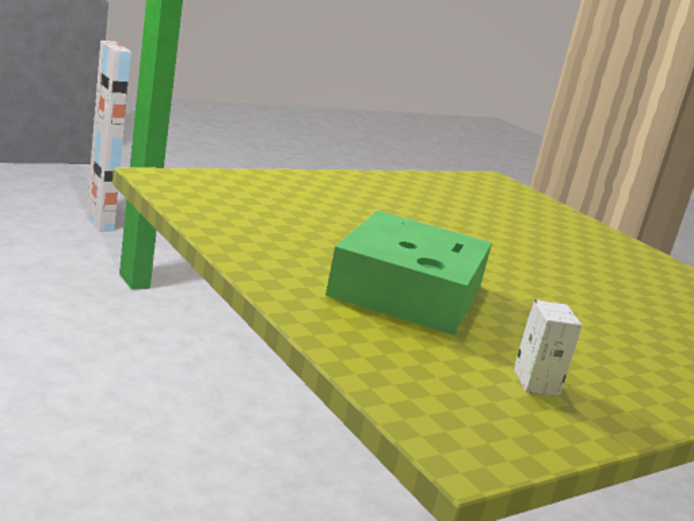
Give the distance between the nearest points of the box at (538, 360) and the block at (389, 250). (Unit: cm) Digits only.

8.4

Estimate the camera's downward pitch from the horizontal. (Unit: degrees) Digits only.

21

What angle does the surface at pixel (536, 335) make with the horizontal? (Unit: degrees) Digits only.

89

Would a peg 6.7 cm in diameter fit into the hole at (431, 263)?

no

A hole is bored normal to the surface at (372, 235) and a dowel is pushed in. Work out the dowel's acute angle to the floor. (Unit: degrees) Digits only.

90

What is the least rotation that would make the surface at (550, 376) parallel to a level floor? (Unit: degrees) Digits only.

90

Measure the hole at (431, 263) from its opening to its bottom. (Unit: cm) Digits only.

0.8

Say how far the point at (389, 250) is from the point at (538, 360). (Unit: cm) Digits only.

23.5

